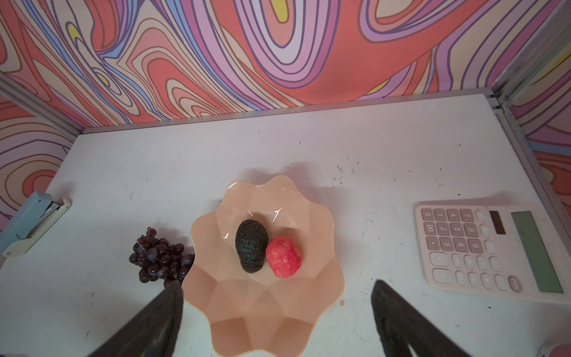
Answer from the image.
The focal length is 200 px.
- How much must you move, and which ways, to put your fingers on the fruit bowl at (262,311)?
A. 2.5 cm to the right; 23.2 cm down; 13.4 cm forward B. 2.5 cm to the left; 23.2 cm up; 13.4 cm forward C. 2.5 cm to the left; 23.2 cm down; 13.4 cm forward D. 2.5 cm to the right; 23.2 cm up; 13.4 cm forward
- C
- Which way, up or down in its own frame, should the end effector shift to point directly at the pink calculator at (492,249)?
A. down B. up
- A
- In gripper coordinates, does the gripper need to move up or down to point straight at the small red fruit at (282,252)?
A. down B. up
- A
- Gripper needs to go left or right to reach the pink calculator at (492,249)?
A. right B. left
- A
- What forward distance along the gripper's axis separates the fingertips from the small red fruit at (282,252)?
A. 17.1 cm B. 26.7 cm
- A
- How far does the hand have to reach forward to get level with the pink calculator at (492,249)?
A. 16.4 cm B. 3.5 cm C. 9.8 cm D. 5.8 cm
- A
